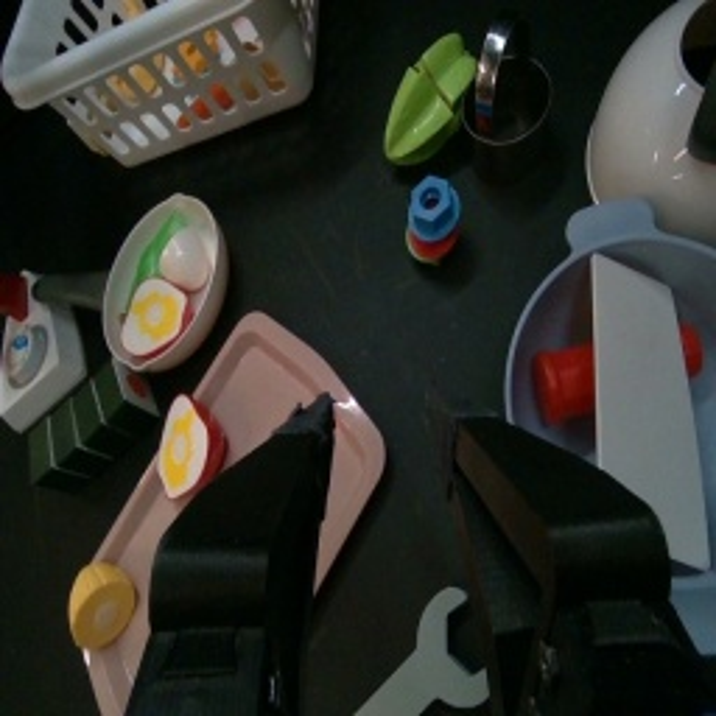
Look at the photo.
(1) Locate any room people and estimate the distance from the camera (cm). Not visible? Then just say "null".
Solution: null
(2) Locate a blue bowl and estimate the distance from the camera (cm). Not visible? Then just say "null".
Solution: (549, 309), 26.7 centimetres
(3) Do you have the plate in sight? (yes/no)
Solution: yes
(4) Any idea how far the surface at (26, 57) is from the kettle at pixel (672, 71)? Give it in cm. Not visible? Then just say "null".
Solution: 56.2
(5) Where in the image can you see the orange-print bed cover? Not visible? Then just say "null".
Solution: null
